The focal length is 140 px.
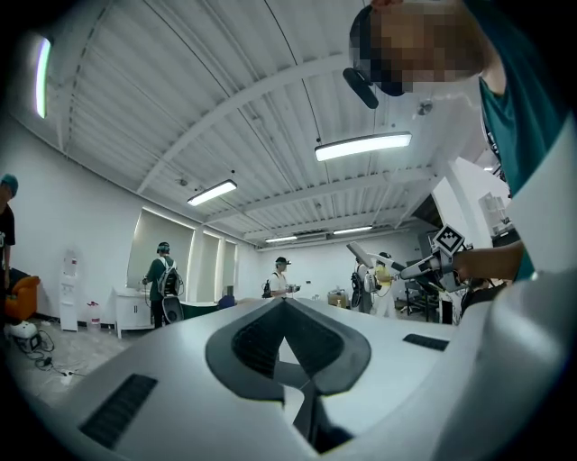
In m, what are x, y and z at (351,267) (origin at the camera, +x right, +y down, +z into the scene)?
(2.387, 1.384, 4.547)

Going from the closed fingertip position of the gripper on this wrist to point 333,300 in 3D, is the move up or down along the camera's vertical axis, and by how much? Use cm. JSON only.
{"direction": "down", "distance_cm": 213.4}

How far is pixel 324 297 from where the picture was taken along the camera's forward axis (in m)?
4.609

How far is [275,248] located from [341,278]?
2.759 meters

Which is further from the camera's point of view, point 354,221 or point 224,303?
point 354,221

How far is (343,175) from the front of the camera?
218.5 centimetres

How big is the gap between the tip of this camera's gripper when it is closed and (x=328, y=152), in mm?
1652

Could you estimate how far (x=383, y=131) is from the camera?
4.275ft

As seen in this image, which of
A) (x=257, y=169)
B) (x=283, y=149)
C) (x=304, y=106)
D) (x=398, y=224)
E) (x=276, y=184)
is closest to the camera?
(x=304, y=106)

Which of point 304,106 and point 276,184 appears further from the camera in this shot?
point 276,184

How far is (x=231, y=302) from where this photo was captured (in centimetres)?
279.6

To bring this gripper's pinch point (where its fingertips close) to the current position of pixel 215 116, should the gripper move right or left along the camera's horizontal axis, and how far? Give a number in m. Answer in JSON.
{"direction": "left", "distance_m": 0.702}

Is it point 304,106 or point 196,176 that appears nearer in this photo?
point 304,106

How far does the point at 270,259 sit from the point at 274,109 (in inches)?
203.04

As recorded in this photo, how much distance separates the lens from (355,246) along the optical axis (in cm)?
39.0

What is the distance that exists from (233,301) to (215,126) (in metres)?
3.297

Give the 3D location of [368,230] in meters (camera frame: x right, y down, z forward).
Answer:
(3.021, 0.009, 4.499)

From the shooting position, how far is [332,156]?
4.703 ft

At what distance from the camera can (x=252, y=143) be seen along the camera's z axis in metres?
1.577

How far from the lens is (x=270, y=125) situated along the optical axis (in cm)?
135.4

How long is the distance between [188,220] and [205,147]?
2.486 m

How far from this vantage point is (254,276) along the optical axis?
17.672ft

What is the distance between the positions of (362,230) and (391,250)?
131.2cm

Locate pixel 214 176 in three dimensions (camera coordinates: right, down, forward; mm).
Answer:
(-1227, -918, 2112)

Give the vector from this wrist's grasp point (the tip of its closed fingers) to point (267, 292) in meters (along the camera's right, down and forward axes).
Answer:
(-0.303, 0.981, 2.012)

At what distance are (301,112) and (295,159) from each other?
719 millimetres

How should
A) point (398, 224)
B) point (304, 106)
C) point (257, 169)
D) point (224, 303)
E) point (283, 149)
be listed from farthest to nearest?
point (398, 224), point (224, 303), point (257, 169), point (283, 149), point (304, 106)
